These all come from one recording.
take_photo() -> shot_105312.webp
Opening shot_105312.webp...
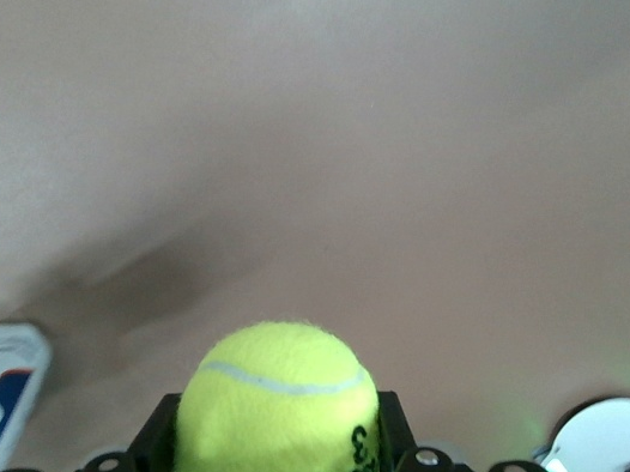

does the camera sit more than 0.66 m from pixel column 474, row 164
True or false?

false

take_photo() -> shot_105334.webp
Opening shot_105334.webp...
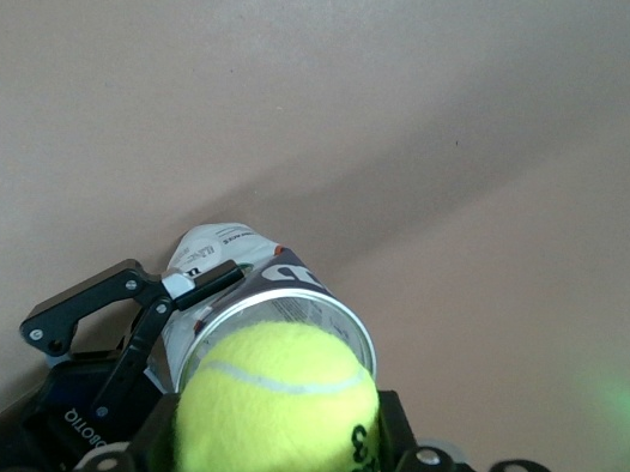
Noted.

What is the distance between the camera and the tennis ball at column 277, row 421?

about 0.124 m

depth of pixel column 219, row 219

about 0.357 m

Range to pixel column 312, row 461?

about 0.121 m

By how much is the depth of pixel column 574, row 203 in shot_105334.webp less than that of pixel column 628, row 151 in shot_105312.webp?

0.064 m

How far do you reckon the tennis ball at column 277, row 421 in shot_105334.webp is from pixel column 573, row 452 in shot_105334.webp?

about 0.524 m

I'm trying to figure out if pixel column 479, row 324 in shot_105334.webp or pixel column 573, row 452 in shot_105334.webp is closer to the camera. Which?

pixel column 479, row 324 in shot_105334.webp

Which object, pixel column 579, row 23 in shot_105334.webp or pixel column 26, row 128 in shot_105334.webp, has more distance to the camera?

pixel column 579, row 23 in shot_105334.webp

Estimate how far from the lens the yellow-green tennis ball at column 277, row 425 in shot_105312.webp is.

about 0.125 m

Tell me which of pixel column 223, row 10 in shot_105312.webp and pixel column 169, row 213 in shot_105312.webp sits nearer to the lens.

pixel column 223, row 10 in shot_105312.webp

